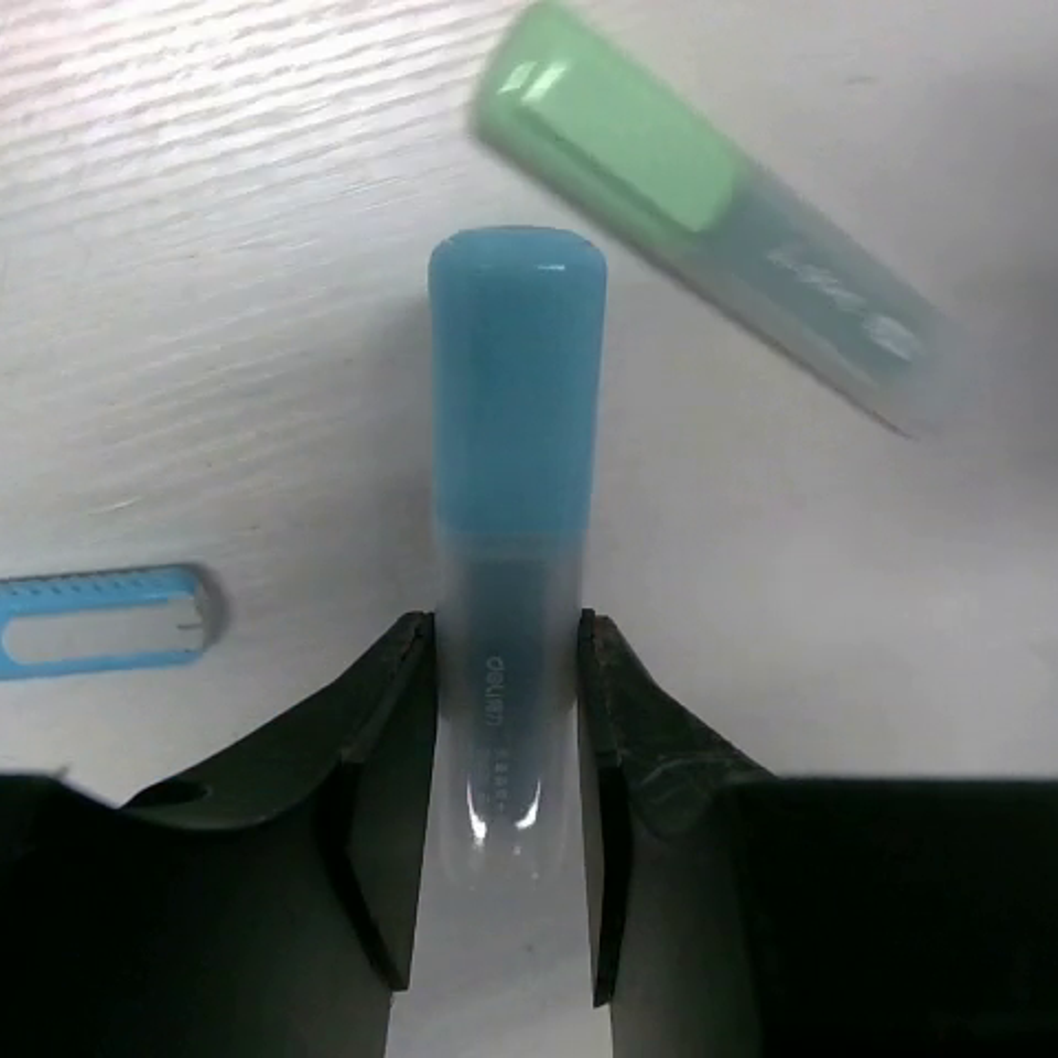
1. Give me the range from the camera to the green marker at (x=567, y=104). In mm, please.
144 millimetres
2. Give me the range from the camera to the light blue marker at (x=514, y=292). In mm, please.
111 millimetres
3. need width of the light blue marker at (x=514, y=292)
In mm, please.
21 millimetres
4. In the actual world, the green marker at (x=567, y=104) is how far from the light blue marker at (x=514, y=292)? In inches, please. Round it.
2 inches
